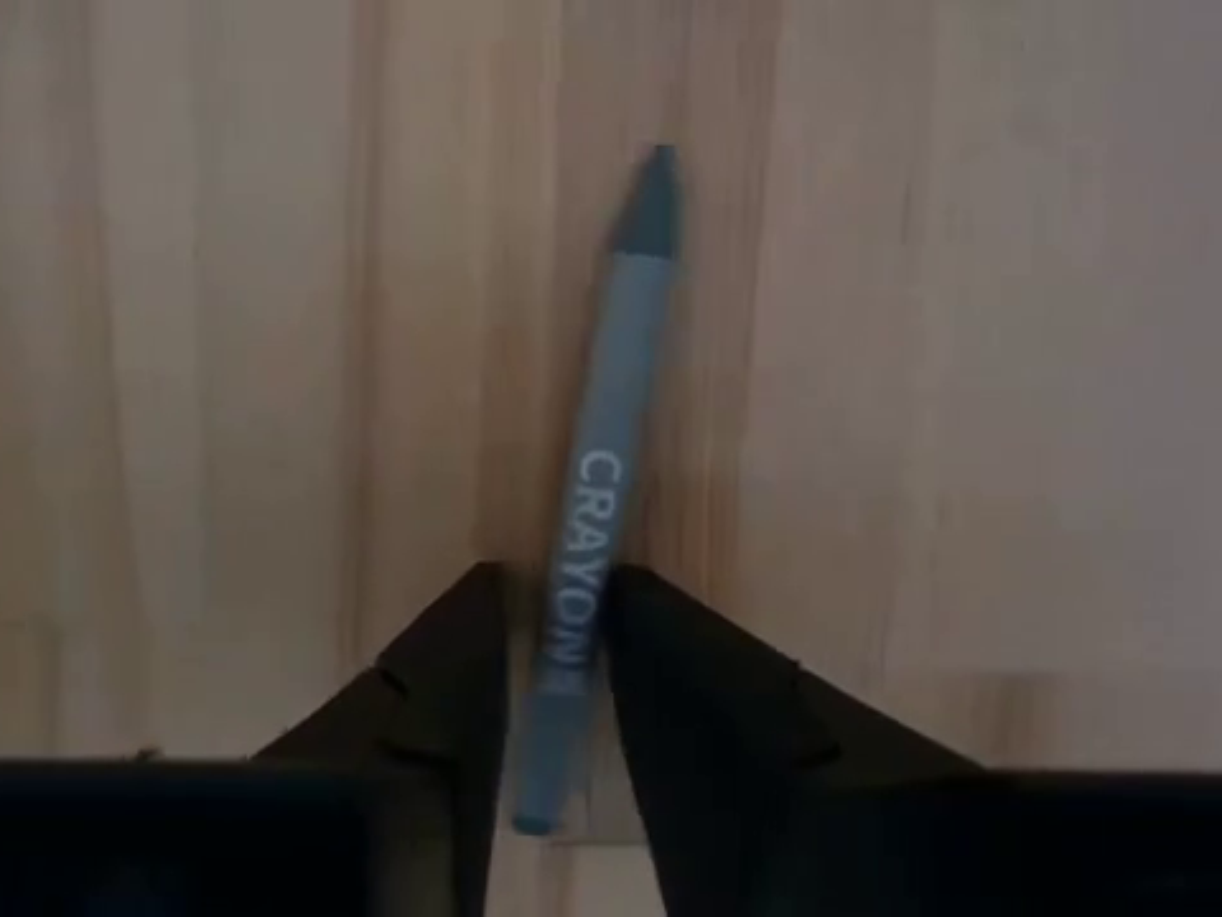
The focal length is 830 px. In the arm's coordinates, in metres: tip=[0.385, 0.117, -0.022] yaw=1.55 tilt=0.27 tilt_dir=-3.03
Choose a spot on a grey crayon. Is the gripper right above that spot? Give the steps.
Grey crayon: pixel (599, 459)
Going straight down, the gripper lands at: (572, 609)
Gap right in the picture ≈ 0.002 m
Gap up in the picture ≈ 0.021 m
Picture right, in the arm's axes = (cos(yaw), sin(yaw)) = (cos(1.55), sin(1.55)) = (0.021, 1.000)
Picture up, in the arm's axes = (-sin(yaw), cos(yaw)) = (-1.000, 0.021)
Move = gap right × picture right + gap up × picture up = 0.002 × (0.021, 1.000) + 0.021 × (-1.000, 0.021) = (-0.021, 0.002) m
New position = tip + move = (0.385, 0.117) + (-0.021, 0.002) = (0.364, 0.119) m
Length of the move = √((-0.021)² + 0.002²) = 0.021 m
Lined up (within 0.02 m)? 0.021 ≥ 0.02, so no
